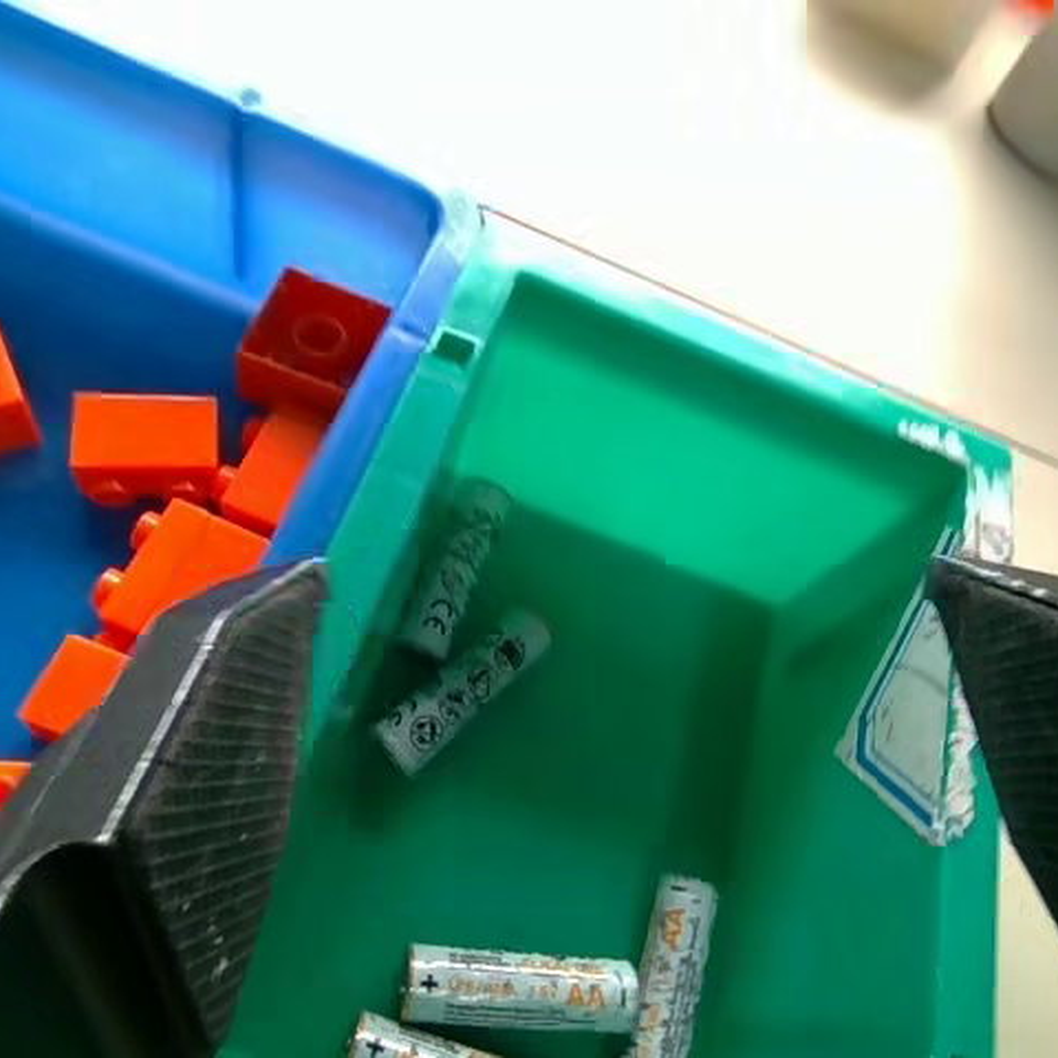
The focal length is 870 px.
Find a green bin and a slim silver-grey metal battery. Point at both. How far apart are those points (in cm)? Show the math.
Green bin: pixel (728, 523), depth ≈ 20.7 cm
Slim silver-grey metal battery: pixel (684, 909), depth ≈ 18.7 cm
Offset across the image ≈ 8.5 cm
Depth offset = 20.7 - 18.7 = 2.0 cm
Distance = √(offset across the image² + depth offset²) = √(8.5² + 2.0²) = 8.7 cm
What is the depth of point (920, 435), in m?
0.168
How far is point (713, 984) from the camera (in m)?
0.183
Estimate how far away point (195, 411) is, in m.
0.197
